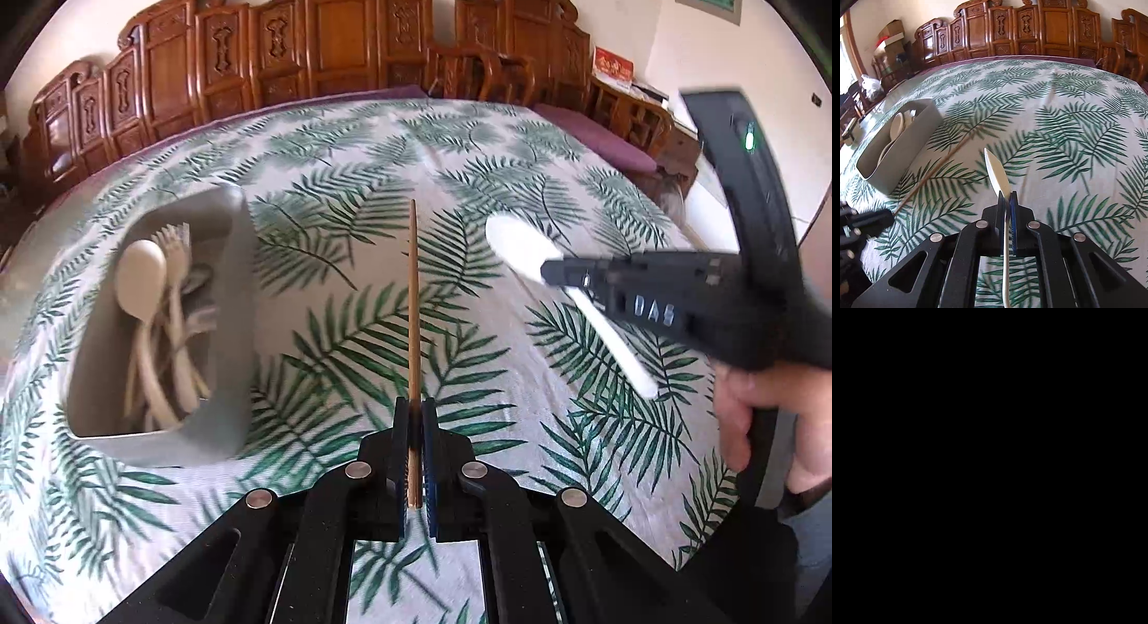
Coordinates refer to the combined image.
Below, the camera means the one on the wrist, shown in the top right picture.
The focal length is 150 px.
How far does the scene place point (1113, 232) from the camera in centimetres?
10.3

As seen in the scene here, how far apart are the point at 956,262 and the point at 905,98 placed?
0.652 meters

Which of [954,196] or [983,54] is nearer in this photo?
[954,196]

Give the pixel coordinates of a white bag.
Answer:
[869, 84]

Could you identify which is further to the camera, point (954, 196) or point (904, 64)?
point (904, 64)

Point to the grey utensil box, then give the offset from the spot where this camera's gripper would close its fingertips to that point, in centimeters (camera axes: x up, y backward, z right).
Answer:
(909, 152), offset (4.7, -10.2, -16.5)

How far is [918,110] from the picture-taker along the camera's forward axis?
320 mm

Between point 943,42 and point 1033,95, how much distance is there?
5.138 feet

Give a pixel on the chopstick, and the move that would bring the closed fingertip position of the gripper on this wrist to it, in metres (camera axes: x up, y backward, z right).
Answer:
(936, 167), offset (0.020, -0.090, -0.103)

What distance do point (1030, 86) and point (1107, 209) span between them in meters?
0.316

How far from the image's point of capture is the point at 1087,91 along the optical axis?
0.928 ft

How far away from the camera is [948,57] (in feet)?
4.205

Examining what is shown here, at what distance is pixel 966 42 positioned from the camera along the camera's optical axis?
1106mm

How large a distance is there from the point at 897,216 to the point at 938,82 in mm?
522

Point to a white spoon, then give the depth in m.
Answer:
[996, 171], 0.129 m

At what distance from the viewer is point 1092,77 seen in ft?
1.109

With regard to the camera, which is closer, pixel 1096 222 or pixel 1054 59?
pixel 1096 222

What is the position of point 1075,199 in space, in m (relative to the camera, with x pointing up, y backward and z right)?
(-0.052, -0.142, 0.093)

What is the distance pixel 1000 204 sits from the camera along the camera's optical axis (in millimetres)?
97

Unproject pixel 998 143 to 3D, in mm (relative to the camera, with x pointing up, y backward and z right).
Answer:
(16, -222, 7)

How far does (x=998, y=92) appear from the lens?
1.089 ft
